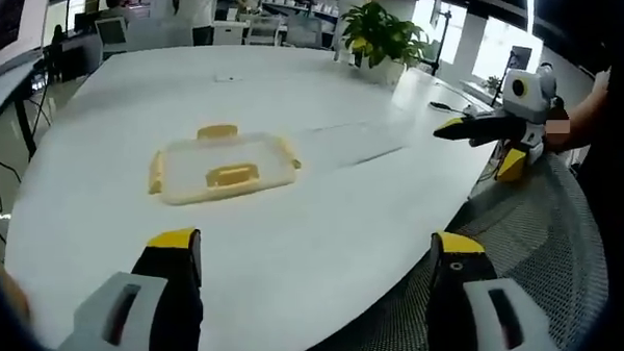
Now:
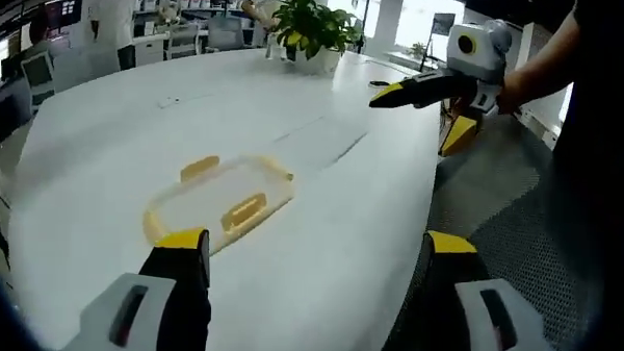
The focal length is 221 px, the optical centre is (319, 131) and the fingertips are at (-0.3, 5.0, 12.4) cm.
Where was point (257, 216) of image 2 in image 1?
[246, 184]
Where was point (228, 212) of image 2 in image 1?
[215, 170]
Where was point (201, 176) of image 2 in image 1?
[217, 141]
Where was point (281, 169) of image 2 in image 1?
[291, 154]
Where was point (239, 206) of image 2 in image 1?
[229, 168]
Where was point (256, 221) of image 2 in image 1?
[245, 190]
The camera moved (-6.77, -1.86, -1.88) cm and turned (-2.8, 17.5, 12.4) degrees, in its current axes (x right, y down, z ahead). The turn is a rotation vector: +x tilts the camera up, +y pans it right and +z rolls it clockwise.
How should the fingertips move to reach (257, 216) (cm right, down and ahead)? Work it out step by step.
Match in image 1: (246, 184)
Lens distortion: small
Without the rotation = (246, 184) rotated by (2.8, -17.5, -12.4) degrees = (177, 205)
Parallax in x = 177 - 257 = -80 px
Pixels from centre = 177 - 319 = -142 px
Depth = (focal length * move right - pixels from centre * move ahead) / parallax = (221 * (-6.77) - (-142) * (-1.88)) / (-80) = (-1496.17 - 266.96) / (-80) = -1763.13 / (-80) = 22.0 cm
Right of the camera ≈ -6.8 cm
Down from the camera ≈ 9.2 cm
From the fingertips = (right, down, depth) - fingertips = (-6.8, 9.2, 22.0) - (-0.3, 5.0, 12.4) = (-6.5, 4.2, 9.6) cm
Would the fingertips close on that exact spot? no
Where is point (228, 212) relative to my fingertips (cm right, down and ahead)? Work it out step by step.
Match in image 1: (215, 170)
Lens distortion: large, but it mostly cancels out here
Without the rotation = (215, 170) rotated by (2.8, -17.5, -12.4) degrees = (131, 200)
Parallax in x = 131 - 228 = -97 px
Pixels from centre = 131 - 319 = -188 px
Depth = (focal length * move right - pixels from centre * move ahead) / parallax = (221 * (-6.77) - (-188) * (-1.88)) / (-97) = (-1496.17 - 353.44) / (-97) = -1849.61 / (-97) = 19.1 cm
Right of the camera ≈ -8.9 cm
Down from the camera ≈ 7.9 cm
From the fingertips = (right, down, depth) - fingertips = (-8.9, 7.9, 19.1) - (-0.3, 5.0, 12.4) = (-8.6, 2.9, 6.7) cm
Would the fingertips close on that exact spot? no
